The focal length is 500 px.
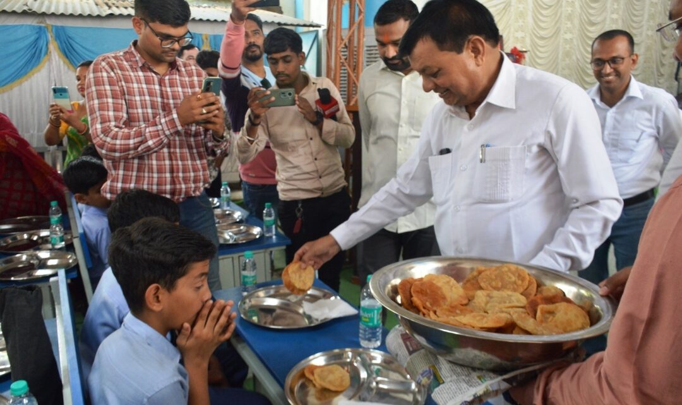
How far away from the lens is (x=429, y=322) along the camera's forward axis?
35.2 inches

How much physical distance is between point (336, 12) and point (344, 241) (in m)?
6.87

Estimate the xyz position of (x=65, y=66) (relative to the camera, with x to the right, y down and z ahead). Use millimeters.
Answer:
(-4223, -2090, 7660)

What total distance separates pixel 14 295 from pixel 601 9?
1169cm

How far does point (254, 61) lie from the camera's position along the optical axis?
13.2 feet

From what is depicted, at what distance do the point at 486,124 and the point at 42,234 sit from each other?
2831 mm

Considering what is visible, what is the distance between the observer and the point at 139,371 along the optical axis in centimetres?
136

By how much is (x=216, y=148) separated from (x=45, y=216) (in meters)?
1.87

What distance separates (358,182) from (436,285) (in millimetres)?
3346

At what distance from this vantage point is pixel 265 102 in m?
2.90

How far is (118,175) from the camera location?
7.31 ft

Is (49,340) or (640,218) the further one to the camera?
(640,218)

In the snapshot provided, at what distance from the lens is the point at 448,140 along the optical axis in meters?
1.74

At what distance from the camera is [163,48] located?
2145 mm

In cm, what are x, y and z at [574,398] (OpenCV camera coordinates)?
(37, 31, 80)

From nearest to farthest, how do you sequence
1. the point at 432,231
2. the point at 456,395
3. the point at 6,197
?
the point at 456,395 → the point at 432,231 → the point at 6,197

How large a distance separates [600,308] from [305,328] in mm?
969

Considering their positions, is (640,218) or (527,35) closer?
(640,218)

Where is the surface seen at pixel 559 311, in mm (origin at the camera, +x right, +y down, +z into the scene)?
(433, 216, 992)

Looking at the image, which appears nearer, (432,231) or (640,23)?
(432,231)

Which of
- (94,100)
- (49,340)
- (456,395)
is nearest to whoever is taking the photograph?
(456,395)

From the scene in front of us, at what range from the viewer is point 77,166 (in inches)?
118

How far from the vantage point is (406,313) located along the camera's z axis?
94 cm
